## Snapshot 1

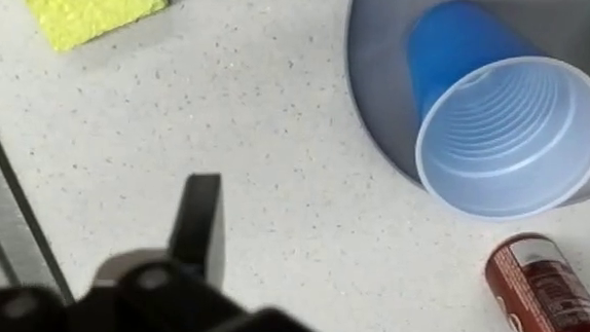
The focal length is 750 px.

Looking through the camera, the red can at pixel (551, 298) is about 50.4cm away.
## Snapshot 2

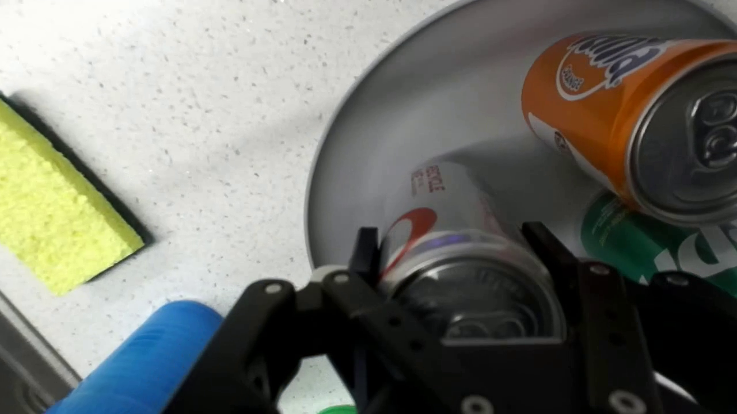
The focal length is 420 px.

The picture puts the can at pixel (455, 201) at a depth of 16.6cm.
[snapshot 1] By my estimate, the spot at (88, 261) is 52.2cm from the camera.
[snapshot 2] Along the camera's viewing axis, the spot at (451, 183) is 18.9cm out.
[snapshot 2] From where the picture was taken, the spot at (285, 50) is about 22.3cm away.
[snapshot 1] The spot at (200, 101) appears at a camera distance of 46.5cm.
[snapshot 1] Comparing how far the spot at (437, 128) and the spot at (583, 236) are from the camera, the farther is the spot at (583, 236).
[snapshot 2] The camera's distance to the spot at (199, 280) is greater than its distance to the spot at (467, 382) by 21.2cm.
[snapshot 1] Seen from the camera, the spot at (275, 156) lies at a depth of 49.1cm.
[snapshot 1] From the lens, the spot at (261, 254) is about 53.4cm away.
